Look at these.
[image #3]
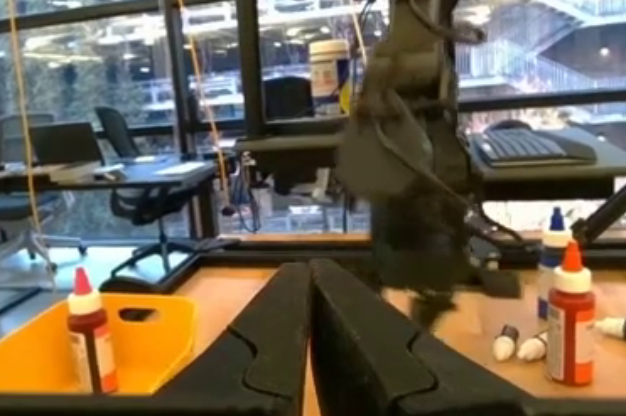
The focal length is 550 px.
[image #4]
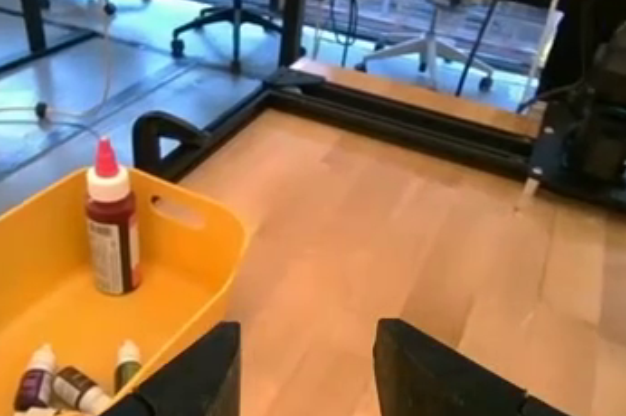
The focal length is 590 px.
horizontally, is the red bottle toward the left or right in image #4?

left

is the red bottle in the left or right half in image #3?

right

